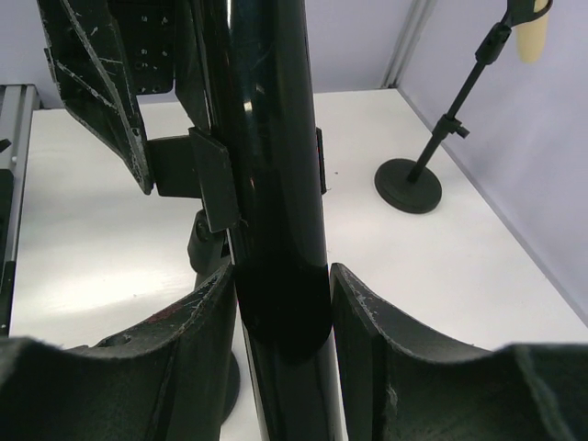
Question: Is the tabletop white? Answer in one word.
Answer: Yes

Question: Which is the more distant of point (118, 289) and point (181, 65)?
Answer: Point (118, 289).

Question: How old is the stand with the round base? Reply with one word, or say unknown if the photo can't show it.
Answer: Unknown

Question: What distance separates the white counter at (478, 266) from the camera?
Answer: 532 millimeters.

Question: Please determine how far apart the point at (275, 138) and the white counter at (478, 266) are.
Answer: 517 millimeters.

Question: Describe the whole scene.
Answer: Two dark gripper fingers reach in from the bottom of the view, on either side of a long, glossy black object. Behind it is a pale surface with a black stand on a round base, next to plain light walls. Other dark equipment is partly visible on the left.

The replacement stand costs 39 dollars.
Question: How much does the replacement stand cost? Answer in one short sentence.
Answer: The replacement stand costs 39 dollars.

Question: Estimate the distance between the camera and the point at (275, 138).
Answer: 107 millimeters.

